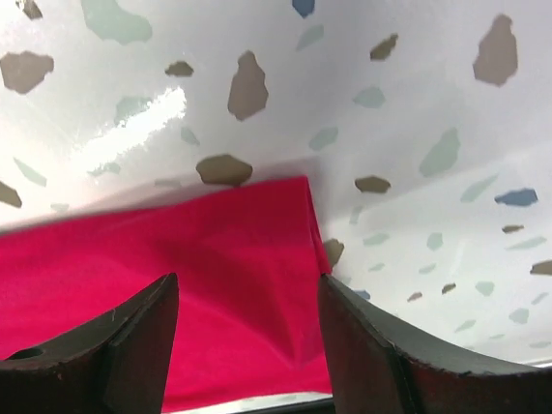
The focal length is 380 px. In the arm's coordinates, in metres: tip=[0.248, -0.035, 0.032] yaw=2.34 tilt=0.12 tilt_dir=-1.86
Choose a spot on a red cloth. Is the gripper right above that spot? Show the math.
Red cloth: pixel (244, 251)
Where the gripper would land: (250, 241)
Error right in the picture: about -0.003 m
Error up in the picture: about -0.006 m
Picture right, in the arm's axes = (cos(yaw), sin(yaw)) = (cos(2.34), sin(2.34)) = (-0.696, 0.718)
Picture up, in the arm's axes = (-sin(yaw), cos(yaw)) = (-0.718, -0.696)
Move = error right * picture right + error up * picture up = -0.003 * (-0.696, 0.718) + (-0.006) * (-0.718, -0.696) = (0.006, 0.002) m
Target = tip + move = (0.248, -0.035) + (0.006, 0.002) = (0.254, -0.033) m
Distance to move = sqrt(0.006^2 + 0.002^2) = 0.006 m
Lined up (within 0.02 m)? 0.006 < 0.02, so yes
